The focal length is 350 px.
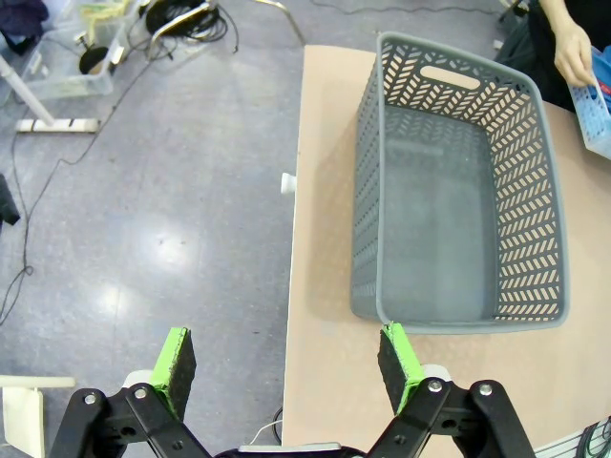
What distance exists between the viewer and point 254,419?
1.105m

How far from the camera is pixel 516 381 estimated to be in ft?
1.267

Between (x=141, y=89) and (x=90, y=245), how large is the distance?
728 millimetres

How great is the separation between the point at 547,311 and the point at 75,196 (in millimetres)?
1537

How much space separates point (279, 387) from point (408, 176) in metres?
0.984

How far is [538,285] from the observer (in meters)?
0.328

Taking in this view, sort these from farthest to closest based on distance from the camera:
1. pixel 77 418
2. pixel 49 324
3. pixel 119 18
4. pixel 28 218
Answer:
1. pixel 119 18
2. pixel 28 218
3. pixel 49 324
4. pixel 77 418

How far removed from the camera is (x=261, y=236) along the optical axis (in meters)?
1.264

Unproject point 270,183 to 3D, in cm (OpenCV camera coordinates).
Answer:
(-13.9, -17.9, 131.5)

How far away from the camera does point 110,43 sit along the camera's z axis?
4.453ft

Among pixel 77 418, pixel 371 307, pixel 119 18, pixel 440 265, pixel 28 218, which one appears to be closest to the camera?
pixel 77 418

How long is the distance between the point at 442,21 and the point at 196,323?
2063 mm

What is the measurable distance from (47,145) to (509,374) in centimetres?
180.4

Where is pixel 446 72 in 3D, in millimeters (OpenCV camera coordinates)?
(224, -254, 486)

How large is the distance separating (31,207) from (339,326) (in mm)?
1496

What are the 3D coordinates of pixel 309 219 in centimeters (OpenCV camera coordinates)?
(0.3, -1.2, 39.8)

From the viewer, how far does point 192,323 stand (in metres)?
1.159

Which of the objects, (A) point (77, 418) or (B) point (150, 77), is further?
(B) point (150, 77)

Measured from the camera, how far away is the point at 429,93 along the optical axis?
1.341ft

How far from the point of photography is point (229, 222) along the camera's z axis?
126.1cm

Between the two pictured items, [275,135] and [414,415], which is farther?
[275,135]

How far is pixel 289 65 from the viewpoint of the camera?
146.2 cm
